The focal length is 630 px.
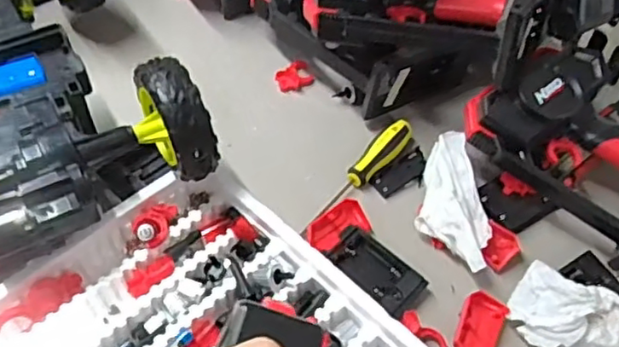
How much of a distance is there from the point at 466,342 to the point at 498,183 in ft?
0.494

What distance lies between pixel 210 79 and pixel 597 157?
38.1 centimetres

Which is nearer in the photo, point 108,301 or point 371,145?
point 108,301

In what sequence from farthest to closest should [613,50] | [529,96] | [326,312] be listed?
1. [613,50]
2. [529,96]
3. [326,312]

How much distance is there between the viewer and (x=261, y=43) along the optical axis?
0.687 metres

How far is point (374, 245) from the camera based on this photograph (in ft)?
1.719

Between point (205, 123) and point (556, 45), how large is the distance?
12.92 inches

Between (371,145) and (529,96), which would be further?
(371,145)

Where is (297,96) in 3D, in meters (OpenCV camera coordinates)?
(-0.011, -0.076, 0.632)

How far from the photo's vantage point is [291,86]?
0.637m

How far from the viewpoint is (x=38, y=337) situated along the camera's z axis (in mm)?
449

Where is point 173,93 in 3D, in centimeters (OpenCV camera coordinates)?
(-9.5, -5.6, 44.7)

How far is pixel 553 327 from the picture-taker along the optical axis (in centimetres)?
47.1

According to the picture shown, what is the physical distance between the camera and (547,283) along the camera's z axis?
0.483 meters

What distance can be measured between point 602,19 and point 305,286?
0.380 m

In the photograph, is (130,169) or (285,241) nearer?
(285,241)

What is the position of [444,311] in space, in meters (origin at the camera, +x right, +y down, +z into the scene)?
(0.109, 0.112, 0.505)

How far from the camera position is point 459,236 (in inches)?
20.02

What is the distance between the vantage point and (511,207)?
544 millimetres

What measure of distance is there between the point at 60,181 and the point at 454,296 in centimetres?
31.0

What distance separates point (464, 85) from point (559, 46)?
0.119 meters

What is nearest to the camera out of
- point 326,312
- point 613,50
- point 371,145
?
point 326,312

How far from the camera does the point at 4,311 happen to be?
453 mm
